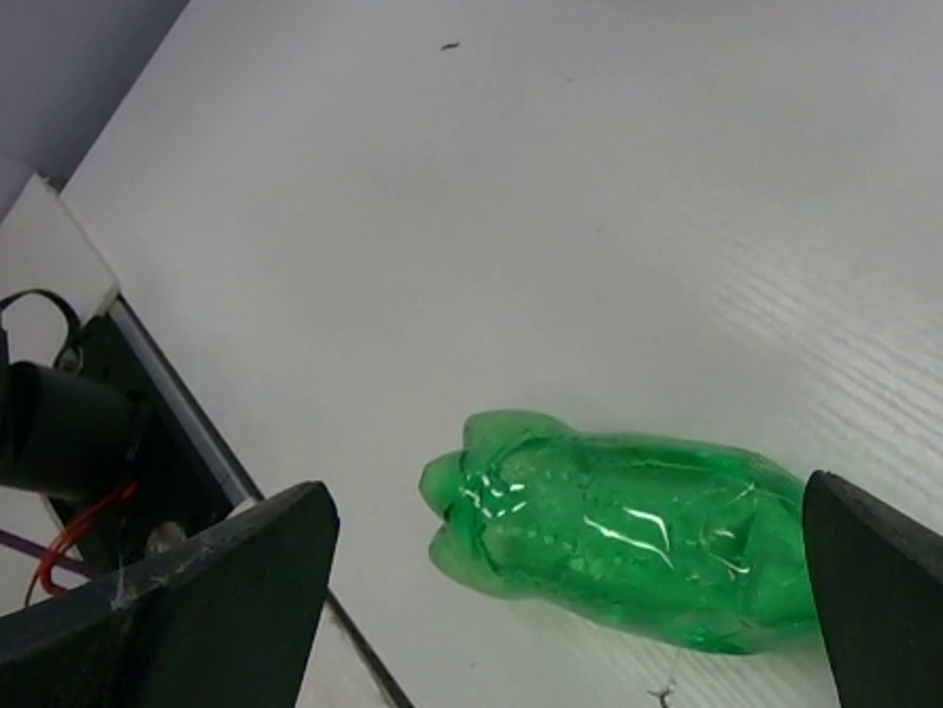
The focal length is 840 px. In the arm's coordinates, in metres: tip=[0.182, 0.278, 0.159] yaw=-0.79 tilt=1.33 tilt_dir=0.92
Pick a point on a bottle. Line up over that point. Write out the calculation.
Bottle: at (670, 541)
Going straight down, the gripper lands at: (756, 587)
Error right in the picture ≈ -0.022 m
Error up in the picture ≈ 0.013 m
Picture right, in the arm's axes = (cos(yaw), sin(yaw)) = (cos(-0.79), sin(-0.79)) = (0.704, -0.710)
Picture up, in the arm's axes = (-sin(yaw), cos(yaw)) = (0.710, 0.704)
Move = error right * picture right + error up * picture up = -0.022 * (0.704, -0.710) + 0.013 * (0.710, 0.704) = (-0.006, 0.025) m
New position = tip + move = (0.182, 0.278) + (-0.006, 0.025) = (0.176, 0.303) m
Length of the move = sqrt((-0.006)^2 + 0.025^2) = 0.026 m
Lined up already (within 0.02 m)? 0.026 >= 0.02, so no
